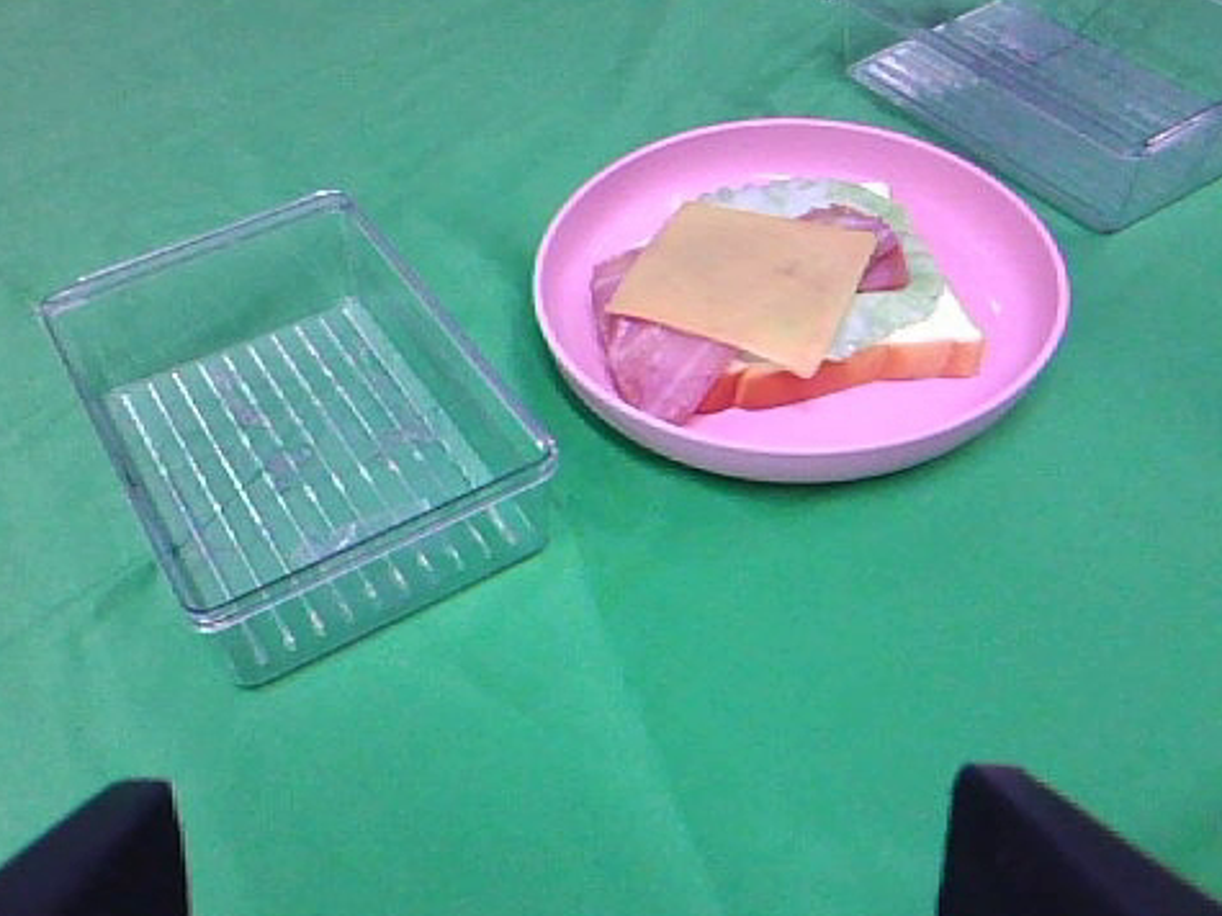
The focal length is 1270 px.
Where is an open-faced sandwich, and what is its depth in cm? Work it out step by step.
Location: (778, 294)
Edges: (598, 321), (938, 267)
Apparent span = √((938 - 598)² + (321 - 267)²) = 344 px
Real span ≈ 13.9 cm
Distance = focal length × real span / apparent span = 1270 × 13.9 / 344 = 51.3 cm
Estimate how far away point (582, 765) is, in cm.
40.4
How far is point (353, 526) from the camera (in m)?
0.47
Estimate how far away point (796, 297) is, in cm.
50.1
